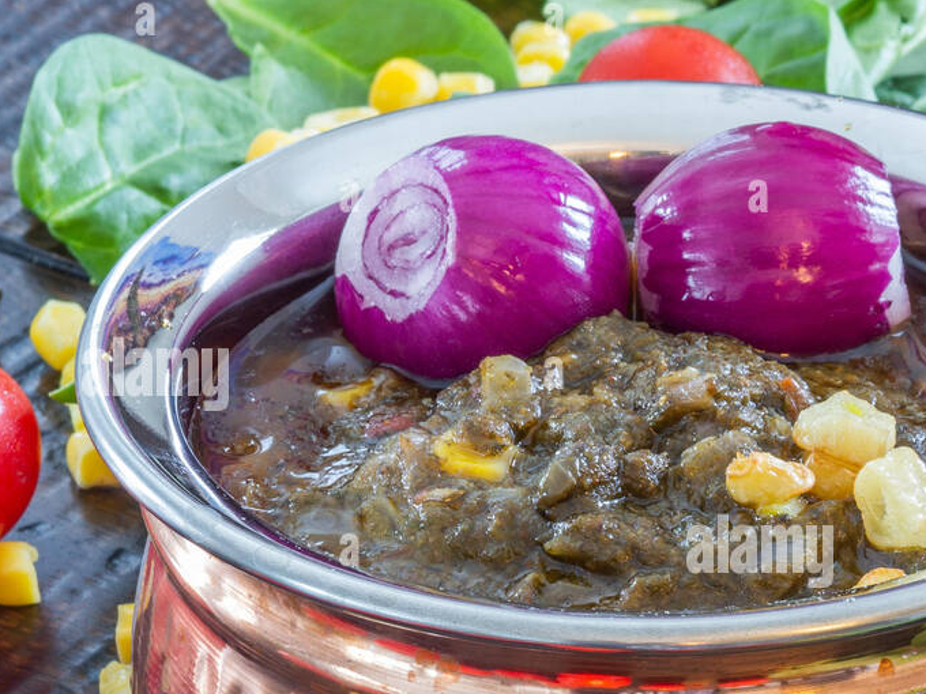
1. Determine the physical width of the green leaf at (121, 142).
3.8 centimetres
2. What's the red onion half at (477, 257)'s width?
3.9 centimetres
